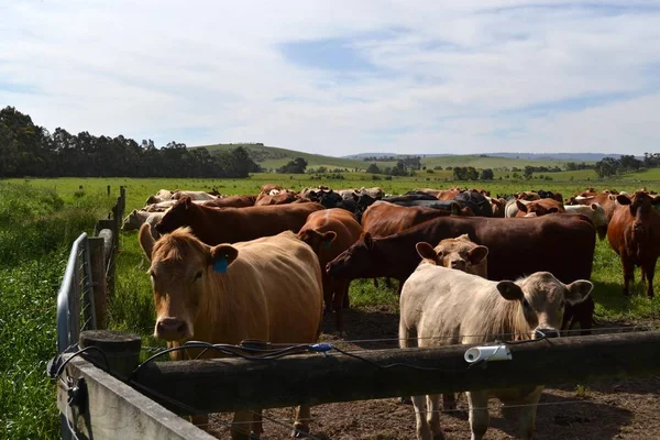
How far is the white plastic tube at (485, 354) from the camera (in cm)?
294.9
